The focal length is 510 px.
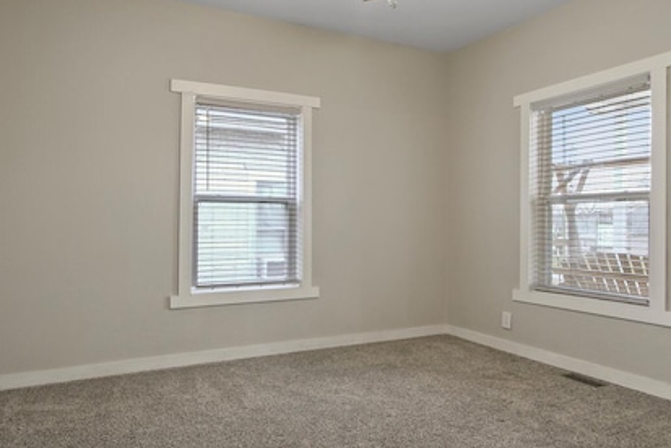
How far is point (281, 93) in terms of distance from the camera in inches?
153

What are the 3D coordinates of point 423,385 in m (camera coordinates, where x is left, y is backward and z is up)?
(-0.54, -3.23, -1.01)

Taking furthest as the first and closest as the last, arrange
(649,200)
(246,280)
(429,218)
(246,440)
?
(429,218), (246,280), (649,200), (246,440)

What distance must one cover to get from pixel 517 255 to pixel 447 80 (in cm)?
175

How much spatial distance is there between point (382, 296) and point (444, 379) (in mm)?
1135

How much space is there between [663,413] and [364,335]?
211cm

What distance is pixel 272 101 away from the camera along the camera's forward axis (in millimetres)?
3854

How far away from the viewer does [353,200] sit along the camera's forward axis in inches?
167

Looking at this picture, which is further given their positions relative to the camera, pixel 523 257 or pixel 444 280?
pixel 444 280

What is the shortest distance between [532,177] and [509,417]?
6.36ft

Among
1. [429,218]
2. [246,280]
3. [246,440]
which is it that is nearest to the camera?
[246,440]

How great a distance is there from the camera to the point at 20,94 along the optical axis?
302cm

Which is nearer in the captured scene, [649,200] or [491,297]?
[649,200]

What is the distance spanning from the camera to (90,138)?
127 inches

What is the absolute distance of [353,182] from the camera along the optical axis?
4.25m

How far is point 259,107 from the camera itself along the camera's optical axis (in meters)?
3.85

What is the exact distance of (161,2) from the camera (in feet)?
11.3

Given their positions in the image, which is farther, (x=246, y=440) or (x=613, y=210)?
(x=613, y=210)

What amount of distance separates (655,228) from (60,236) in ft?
11.9

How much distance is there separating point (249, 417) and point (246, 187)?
1.75 metres

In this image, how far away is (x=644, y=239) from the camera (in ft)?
10.7

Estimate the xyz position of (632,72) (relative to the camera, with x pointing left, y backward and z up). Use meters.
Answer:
(-1.83, -3.23, 0.94)

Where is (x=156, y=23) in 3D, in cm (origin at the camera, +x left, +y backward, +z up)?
(123, -343, 138)
